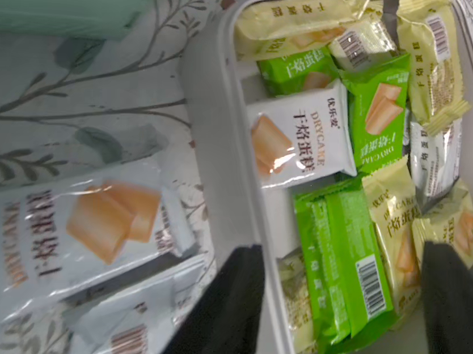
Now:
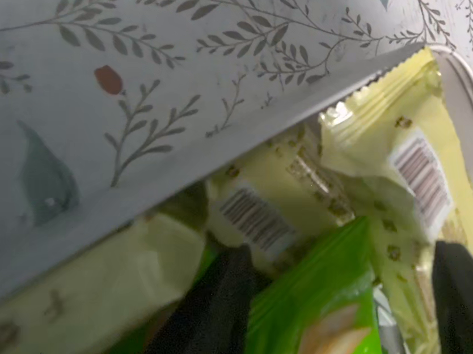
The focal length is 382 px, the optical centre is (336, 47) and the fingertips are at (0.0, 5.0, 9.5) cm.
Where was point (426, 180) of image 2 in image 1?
[439, 34]
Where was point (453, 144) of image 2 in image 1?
[453, 30]
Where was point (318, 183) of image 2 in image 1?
[386, 39]
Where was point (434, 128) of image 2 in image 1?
[445, 18]
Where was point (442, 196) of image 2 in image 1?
[445, 46]
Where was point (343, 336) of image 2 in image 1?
[392, 105]
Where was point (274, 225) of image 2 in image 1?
[361, 55]
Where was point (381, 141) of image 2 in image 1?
[421, 15]
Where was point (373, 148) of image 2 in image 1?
[418, 16]
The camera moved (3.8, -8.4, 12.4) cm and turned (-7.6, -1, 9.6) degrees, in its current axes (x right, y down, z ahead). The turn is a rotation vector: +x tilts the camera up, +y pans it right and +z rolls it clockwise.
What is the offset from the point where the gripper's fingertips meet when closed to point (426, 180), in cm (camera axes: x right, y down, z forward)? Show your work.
In image 1: (439, 34)
Lens distortion: small
Without the rotation = (439, 34) rotated by (7.6, 1, -9.6) degrees = (440, -35)
Shift in y = -35 - 180 = -215 px
Pixels from centre = -35 - 47 = -82 px
Depth = (focal length × move down - pixels from centre × move ahead) / shift = (382 × (-8.4) - (-82) × 12.4) / (-215) = (-3208.8 - (-1016.8)) / (-215) = -2192 / (-215) = 10.2 cm
Right of the camera ≈ 2.4 cm
Down from the camera ≈ 3.3 cm
From the fingertips = (right, down, depth) - fingertips = (2.4, 3.3, 10.2) - (0.0, 5.0, 9.5) = (2.4, -1.7, 0.7) cm
Would closing now pinch that exact spot? maybe
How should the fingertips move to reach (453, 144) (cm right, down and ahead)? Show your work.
In image 1: (453, 30)
Lens distortion: small
Without the rotation = (453, 30) rotated by (7.6, 1, -9.6) degrees = (454, -42)
Shift in y = -42 - 144 = -186 px
Pixels from centre = -42 - 47 = -89 px
Depth = (focal length × move down - pixels from centre × move ahead) / shift = (382 × (-8.4) - (-89) × 12.4) / (-186) = (-3208.8 - (-1103.6)) / (-186) = -2105.2 / (-186) = 11.3 cm
Right of the camera ≈ 3.5 cm
Down from the camera ≈ 2.7 cm
From the fingertips = (right, down, depth) - fingertips = (3.5, 2.7, 11.3) - (0.0, 5.0, 9.5) = (3.5, -2.3, 1.8) cm
Would closing now pinch that exact spot? no
